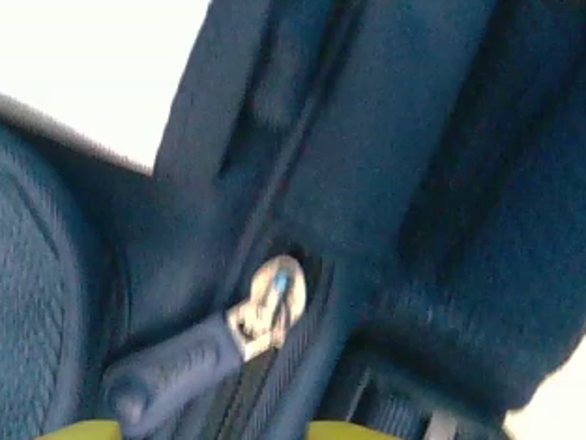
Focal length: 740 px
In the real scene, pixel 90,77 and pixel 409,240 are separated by 6 cm, point to point.
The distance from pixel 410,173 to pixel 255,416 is 5 cm.
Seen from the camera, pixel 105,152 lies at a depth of 13 cm.
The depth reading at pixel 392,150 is 13 cm.
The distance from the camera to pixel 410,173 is 13 cm.
